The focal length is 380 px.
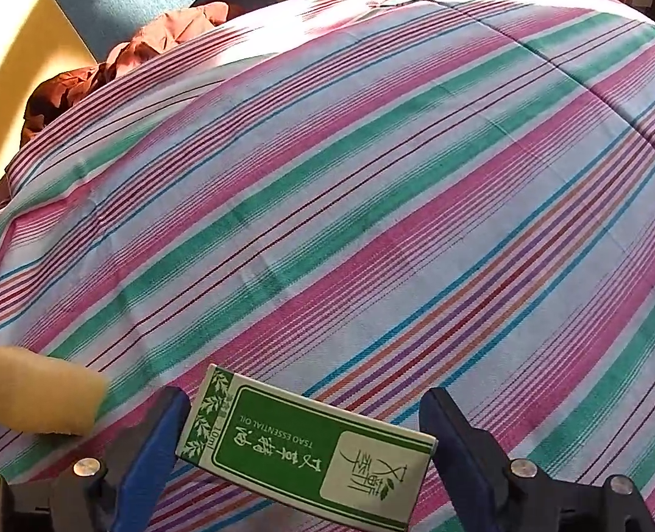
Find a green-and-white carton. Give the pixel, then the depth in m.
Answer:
(306, 464), 0.090 m

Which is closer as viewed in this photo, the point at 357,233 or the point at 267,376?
the point at 267,376

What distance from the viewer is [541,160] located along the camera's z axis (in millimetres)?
177

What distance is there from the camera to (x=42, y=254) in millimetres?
212

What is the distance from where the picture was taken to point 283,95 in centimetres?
23.1

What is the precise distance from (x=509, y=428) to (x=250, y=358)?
11.5 centimetres

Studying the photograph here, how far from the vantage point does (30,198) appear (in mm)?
205

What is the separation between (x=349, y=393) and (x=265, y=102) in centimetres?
19.0

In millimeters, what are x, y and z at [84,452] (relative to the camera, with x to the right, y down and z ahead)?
(-127, 97, 149)

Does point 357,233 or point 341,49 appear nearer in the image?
point 357,233

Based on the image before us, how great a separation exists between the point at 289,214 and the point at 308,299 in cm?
4.8

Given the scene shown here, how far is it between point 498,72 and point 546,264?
5.77 inches

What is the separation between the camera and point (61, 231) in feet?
0.72

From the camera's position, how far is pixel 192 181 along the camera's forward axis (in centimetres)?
21.2

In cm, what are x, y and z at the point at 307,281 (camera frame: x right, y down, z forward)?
(-0.9, 0.7, 17.1)

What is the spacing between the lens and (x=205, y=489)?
0.444 ft

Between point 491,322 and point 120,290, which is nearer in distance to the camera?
point 491,322

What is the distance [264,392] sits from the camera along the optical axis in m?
0.10
